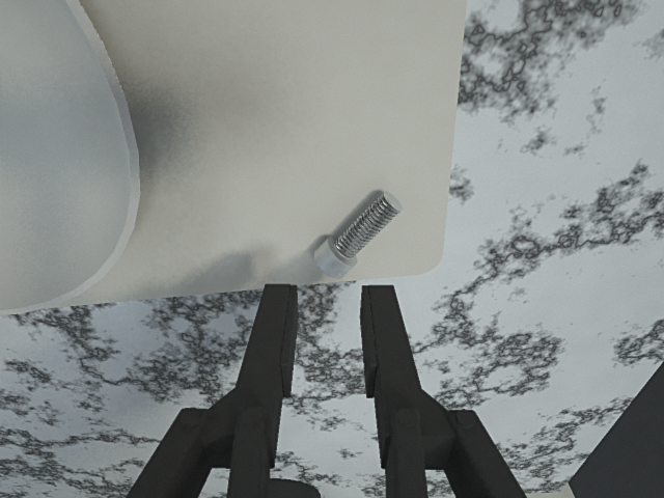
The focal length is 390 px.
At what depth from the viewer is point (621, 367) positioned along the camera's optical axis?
0.869ft

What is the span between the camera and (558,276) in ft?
0.696

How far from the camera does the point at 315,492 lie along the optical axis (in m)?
0.368

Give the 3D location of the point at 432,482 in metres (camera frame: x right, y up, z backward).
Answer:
(0.096, -0.223, -0.369)

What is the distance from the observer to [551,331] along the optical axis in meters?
0.240

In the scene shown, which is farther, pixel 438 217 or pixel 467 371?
pixel 467 371

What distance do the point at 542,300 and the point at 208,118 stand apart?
0.202 meters

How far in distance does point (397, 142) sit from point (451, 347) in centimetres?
14.5

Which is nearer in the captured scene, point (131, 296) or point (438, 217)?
point (438, 217)

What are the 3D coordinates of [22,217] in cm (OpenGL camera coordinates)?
(-13.6, 1.4, -17.0)

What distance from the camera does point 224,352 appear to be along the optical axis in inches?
9.61

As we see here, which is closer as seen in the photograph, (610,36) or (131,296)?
(610,36)

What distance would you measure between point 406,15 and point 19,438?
0.390 metres

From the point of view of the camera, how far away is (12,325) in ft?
0.737

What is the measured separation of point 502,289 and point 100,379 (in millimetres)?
262

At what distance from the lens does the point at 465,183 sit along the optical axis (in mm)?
176

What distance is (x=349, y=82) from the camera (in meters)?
0.148
